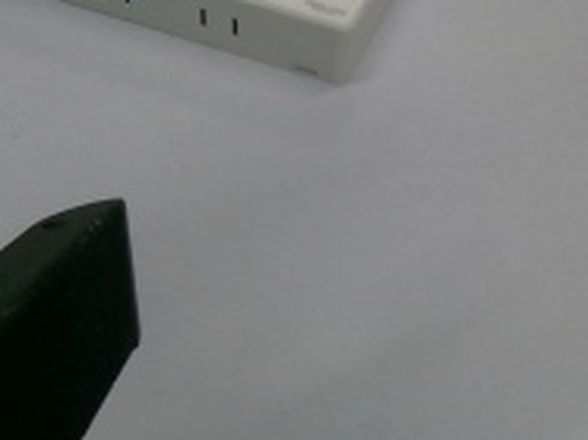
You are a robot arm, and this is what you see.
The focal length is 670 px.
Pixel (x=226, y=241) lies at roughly 194 millimetres from the camera.
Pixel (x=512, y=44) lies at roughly 266 millimetres from the camera.
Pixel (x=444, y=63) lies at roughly 255 millimetres from the camera.
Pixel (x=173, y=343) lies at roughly 172 millimetres from the camera.
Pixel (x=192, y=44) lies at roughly 252 millimetres from the camera.
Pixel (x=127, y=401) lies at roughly 162 millimetres from the camera.
